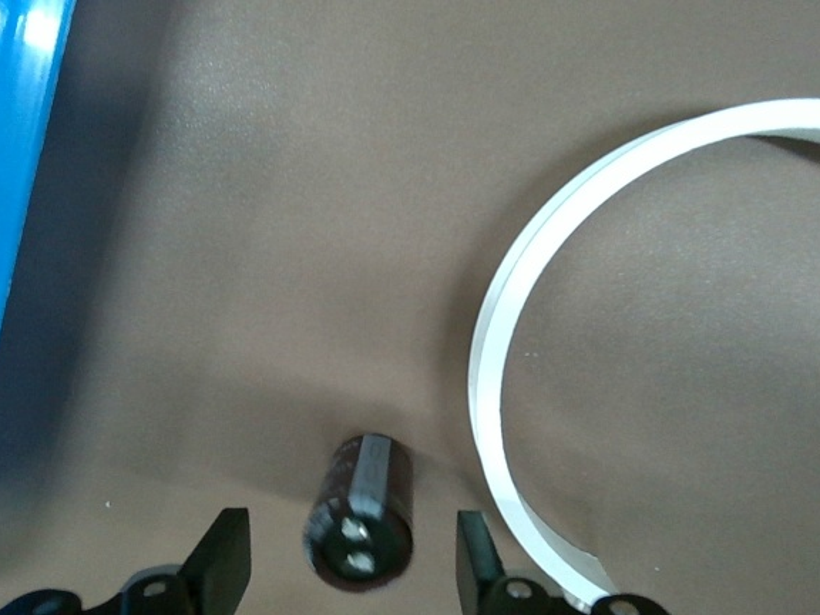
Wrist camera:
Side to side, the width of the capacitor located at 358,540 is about 2.6 cm.
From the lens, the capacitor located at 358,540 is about 14.0 cm away.
